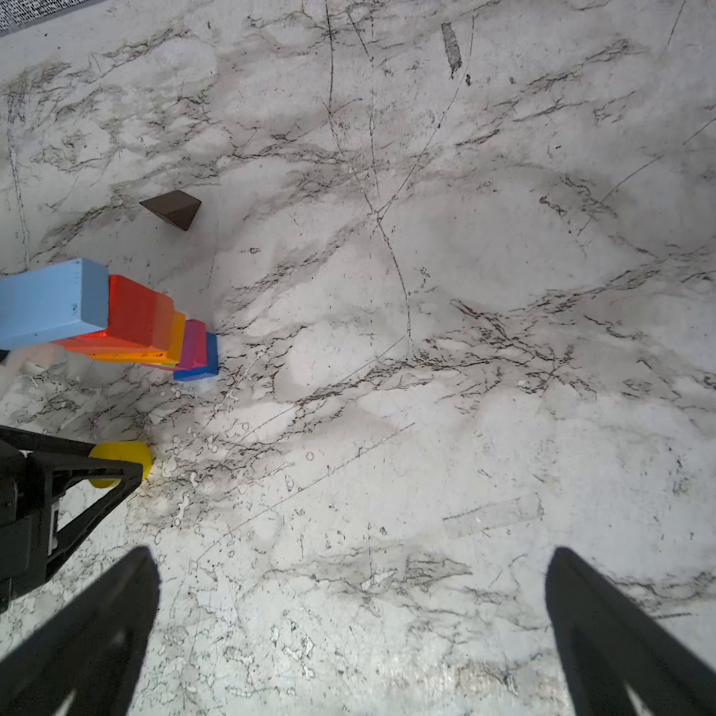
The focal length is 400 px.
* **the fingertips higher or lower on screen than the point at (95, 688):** higher
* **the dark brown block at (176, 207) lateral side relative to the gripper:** left
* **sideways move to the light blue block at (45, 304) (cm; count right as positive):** -13.6
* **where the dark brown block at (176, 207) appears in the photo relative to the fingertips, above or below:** above
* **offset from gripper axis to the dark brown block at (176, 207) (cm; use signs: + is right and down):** [-13.9, -3.4]
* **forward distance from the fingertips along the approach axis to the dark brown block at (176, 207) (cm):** 27.5
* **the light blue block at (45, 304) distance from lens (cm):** 17.9
